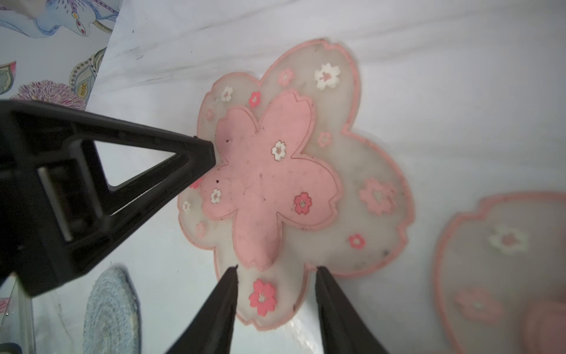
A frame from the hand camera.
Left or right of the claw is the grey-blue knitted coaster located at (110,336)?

From what I can see, left.

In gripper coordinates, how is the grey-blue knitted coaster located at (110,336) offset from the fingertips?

You'd move 6.3 in to the left, 5.2 in down and 1.6 in forward.

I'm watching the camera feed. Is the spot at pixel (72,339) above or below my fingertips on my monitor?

The spot at pixel (72,339) appears below the fingertips in the image.

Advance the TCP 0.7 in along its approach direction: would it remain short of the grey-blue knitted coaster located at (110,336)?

Yes.

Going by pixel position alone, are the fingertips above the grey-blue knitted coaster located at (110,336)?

Yes.

